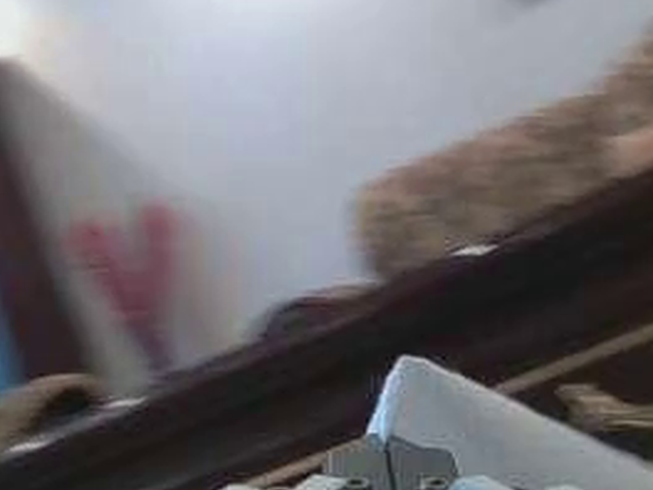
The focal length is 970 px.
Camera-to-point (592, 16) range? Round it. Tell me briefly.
Around 2.8 metres.

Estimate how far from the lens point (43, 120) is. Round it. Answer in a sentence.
I'd estimate 3.5 metres.

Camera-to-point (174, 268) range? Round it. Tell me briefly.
Approximately 3.2 metres.

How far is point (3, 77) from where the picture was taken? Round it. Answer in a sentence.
I'd estimate 3.5 metres.

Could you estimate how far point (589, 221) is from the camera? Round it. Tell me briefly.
Somewhere near 0.7 metres.

